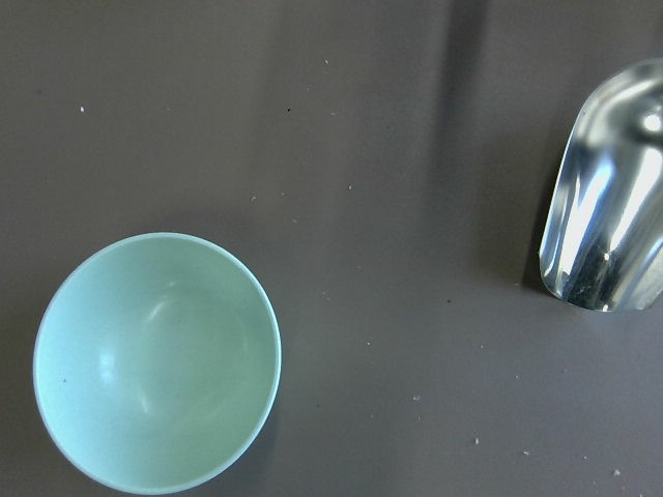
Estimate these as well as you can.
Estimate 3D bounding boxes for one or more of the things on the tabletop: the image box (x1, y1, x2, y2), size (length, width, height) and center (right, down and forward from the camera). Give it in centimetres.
light green bowl: [33, 233, 281, 494], [13.7, 13.4, 4.8], [-9.6, 6.5, 28.8] cm

